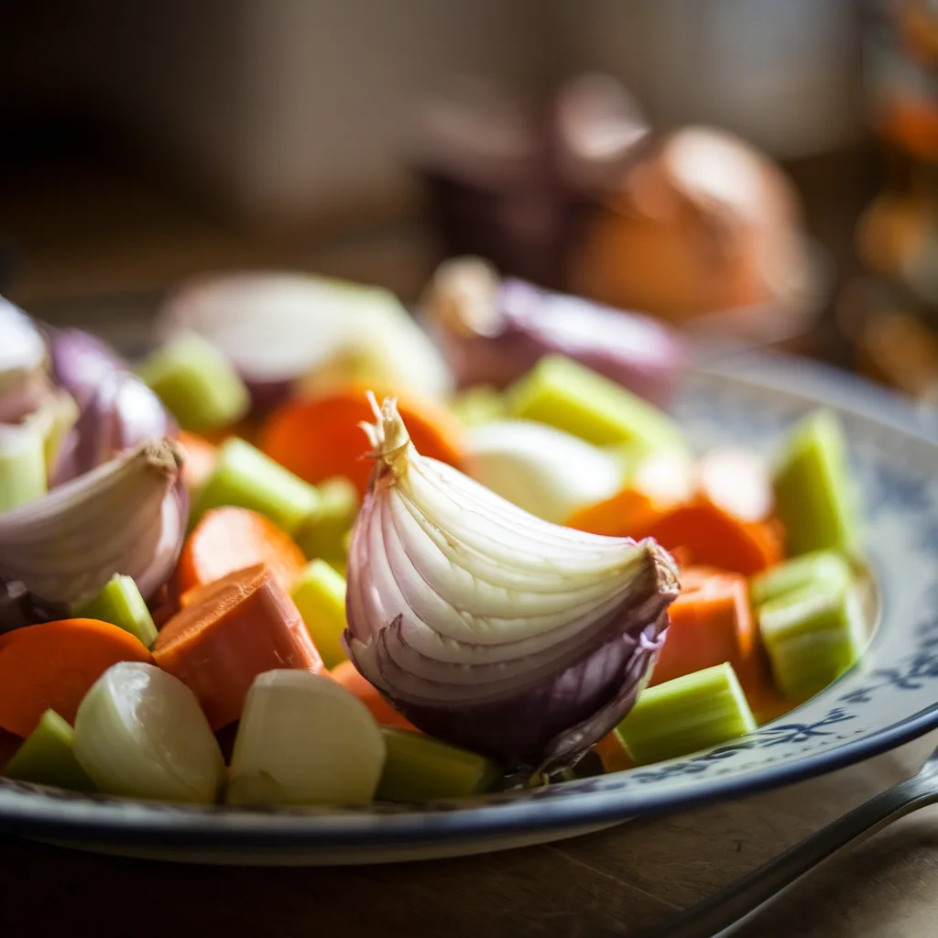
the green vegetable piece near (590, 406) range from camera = 42 centimeters
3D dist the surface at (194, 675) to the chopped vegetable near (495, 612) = 5 centimeters
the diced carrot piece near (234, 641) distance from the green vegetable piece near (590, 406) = 13 centimeters
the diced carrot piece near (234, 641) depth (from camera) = 32 centimeters
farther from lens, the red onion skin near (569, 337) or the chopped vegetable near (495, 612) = The red onion skin
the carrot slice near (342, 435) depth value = 39 centimeters
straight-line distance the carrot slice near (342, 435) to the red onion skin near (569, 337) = 8 centimeters
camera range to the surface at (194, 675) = 32 centimeters
